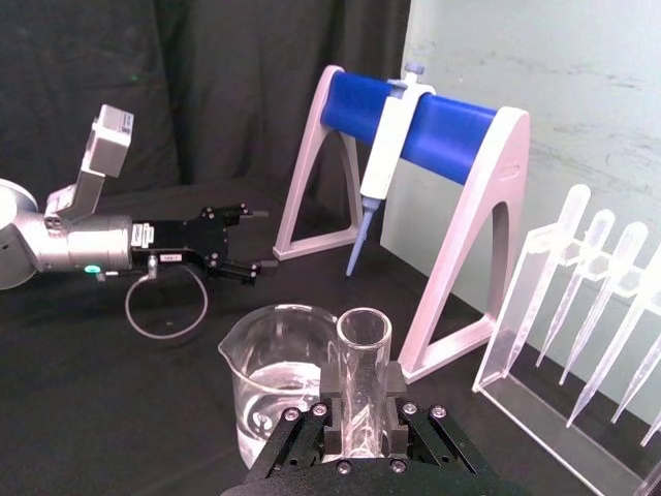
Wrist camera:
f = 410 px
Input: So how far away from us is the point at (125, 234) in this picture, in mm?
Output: 403 millimeters
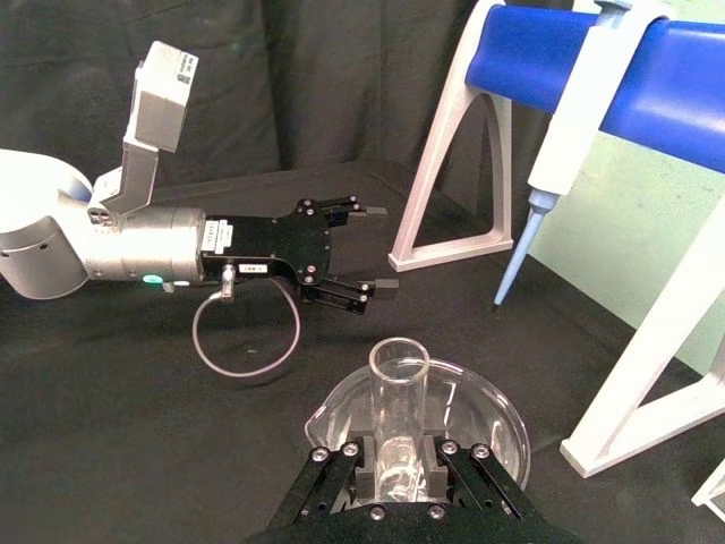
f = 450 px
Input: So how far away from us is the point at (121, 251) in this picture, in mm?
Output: 312 millimeters
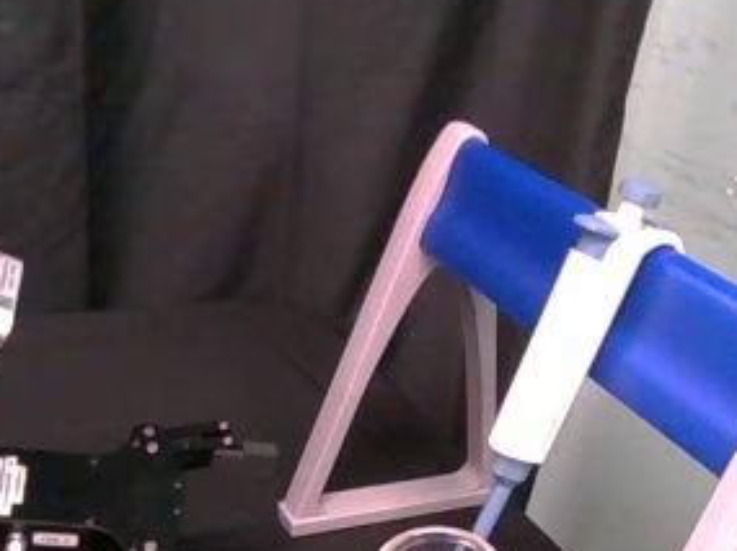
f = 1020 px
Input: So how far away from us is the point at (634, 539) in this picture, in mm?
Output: 1049 millimeters
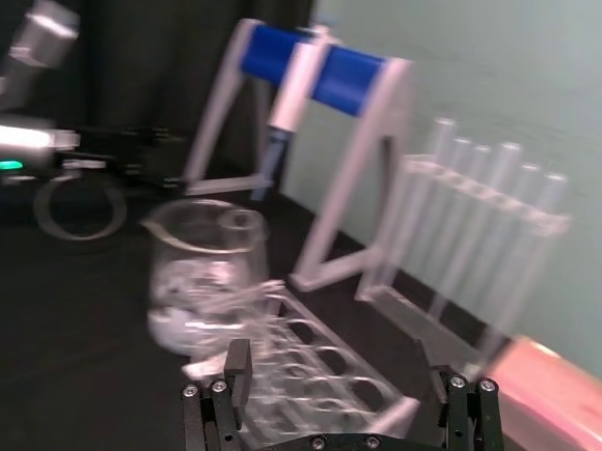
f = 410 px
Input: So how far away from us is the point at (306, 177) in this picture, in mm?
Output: 1123 millimeters
